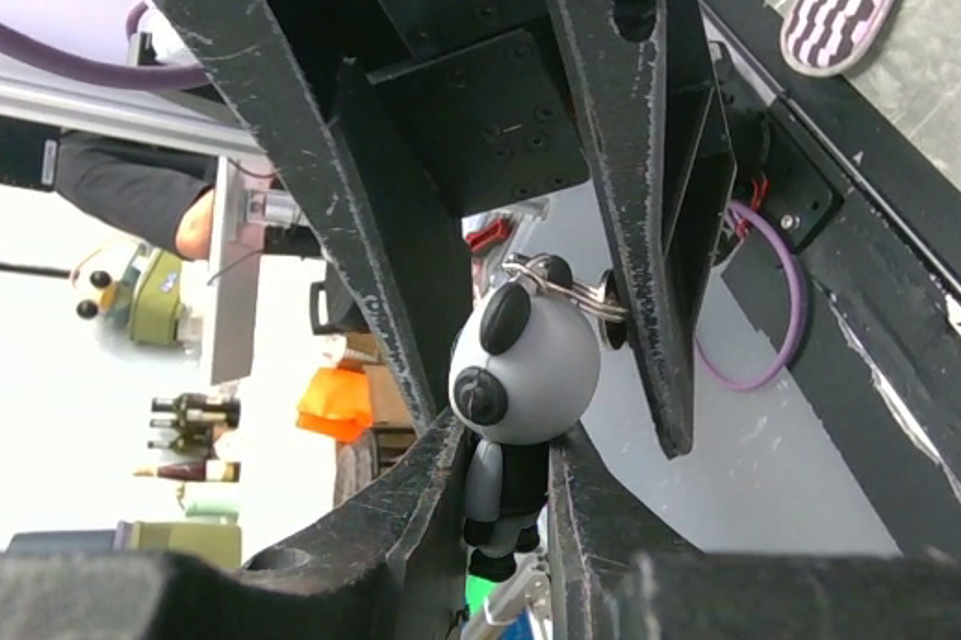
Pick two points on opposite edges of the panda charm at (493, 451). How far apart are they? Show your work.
Real span ≈ 4.0 cm
Edges: (463, 536), (551, 295)
Span in the image = √((551 - 463)² + (536 - 295)²) = 257 px
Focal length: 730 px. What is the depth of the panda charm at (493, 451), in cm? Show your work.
Depth = focal length × real span / span in the image = 730 × 4.0 / 257 = 11.4 cm
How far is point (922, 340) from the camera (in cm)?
43.1
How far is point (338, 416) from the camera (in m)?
2.376
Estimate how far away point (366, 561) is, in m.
0.071
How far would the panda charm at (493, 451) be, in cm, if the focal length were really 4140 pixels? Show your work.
Depth = focal length × real span / span in the image = 4140 × 4.0 / 257 = 64.4 cm
